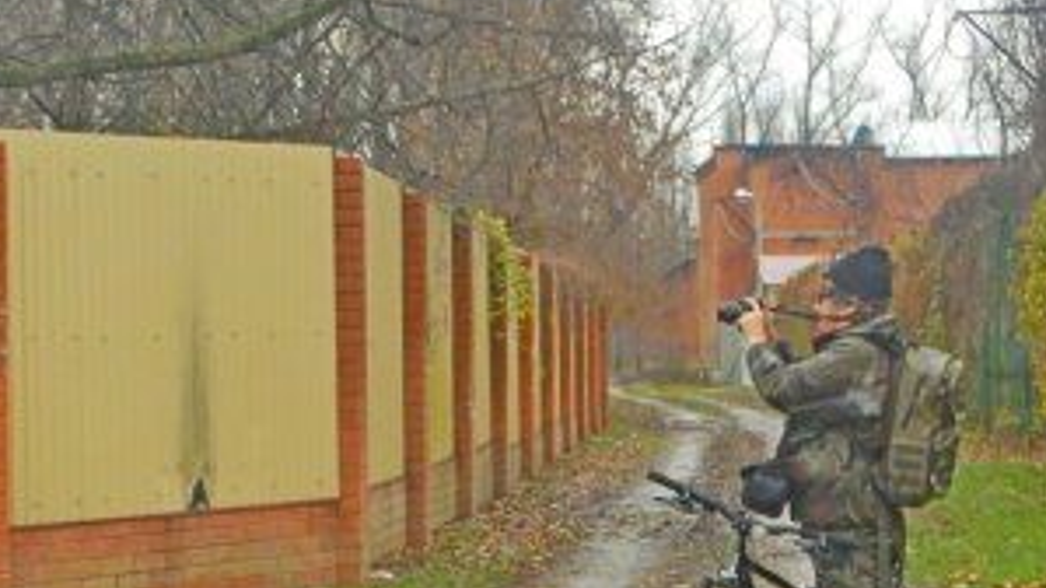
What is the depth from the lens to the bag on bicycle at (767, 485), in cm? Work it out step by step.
Edge pixels: (772, 459), (772, 518)
Actual span across the line of sight ≈ 19.0 cm
Span in pixels = 518 - 459 = 59 px
Focal length ≈ 2240 px
Distance = focal length × actual span / span in pixels = 2240 × 19.0 / 59 = 721.4 cm
